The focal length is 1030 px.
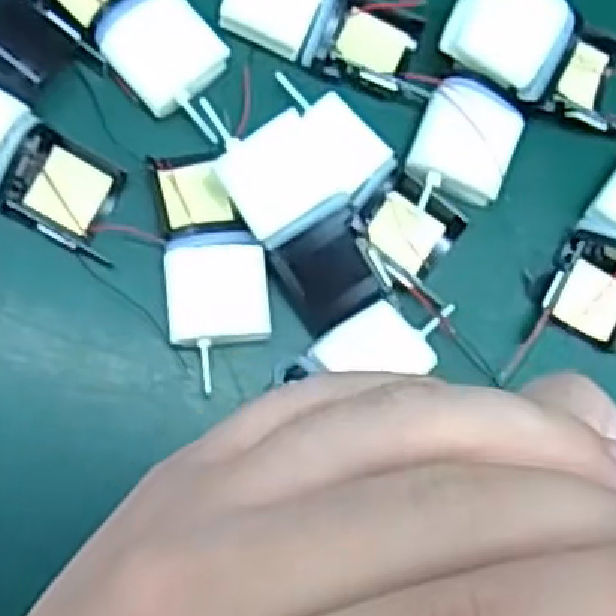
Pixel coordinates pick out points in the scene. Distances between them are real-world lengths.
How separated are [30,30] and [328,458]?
0.272 metres

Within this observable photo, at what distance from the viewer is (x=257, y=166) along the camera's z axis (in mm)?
376

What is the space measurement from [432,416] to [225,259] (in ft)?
0.701

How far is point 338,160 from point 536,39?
86 millimetres

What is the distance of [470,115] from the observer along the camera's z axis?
0.398 m

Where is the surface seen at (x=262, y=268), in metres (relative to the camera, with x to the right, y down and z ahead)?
(-0.017, -0.014, 0.381)

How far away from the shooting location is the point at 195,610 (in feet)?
0.485

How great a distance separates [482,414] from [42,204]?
255mm

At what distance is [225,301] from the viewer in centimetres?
37.9

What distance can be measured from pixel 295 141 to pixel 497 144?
0.079m

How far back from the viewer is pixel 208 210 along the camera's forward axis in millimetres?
394

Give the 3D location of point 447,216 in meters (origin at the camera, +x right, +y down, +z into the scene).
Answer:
(0.055, -0.035, 0.407)

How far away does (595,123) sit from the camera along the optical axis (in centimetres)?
41.3

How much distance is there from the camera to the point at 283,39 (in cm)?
40.2

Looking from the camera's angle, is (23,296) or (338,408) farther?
(23,296)

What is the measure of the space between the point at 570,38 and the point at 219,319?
167 mm

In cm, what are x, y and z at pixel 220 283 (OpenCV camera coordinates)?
(-3.2, -0.9, 38.0)

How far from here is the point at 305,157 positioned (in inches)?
14.92

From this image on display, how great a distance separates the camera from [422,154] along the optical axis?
1.312 feet
